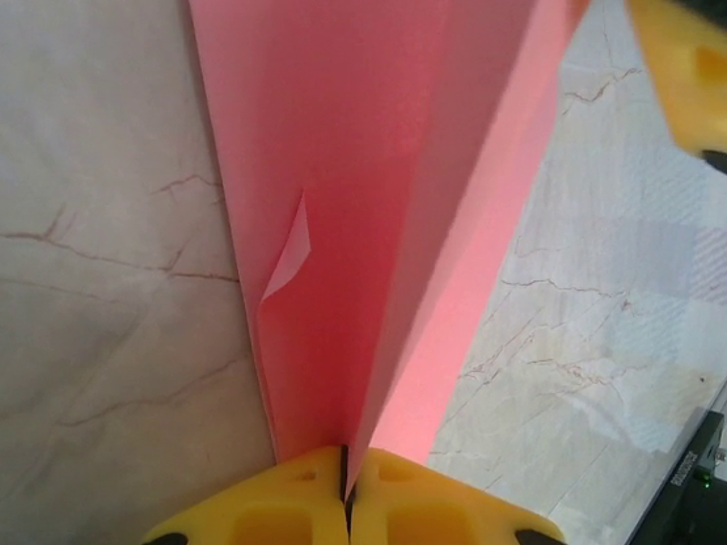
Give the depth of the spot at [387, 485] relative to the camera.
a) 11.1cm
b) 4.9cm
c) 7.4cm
c)
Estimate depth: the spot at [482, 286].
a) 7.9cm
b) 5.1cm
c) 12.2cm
c)
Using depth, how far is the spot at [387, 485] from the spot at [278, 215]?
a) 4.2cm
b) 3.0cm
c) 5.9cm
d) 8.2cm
a)
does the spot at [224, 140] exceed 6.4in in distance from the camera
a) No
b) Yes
a)
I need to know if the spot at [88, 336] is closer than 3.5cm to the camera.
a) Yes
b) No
b)
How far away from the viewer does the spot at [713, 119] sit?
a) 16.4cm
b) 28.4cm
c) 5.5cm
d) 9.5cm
c)
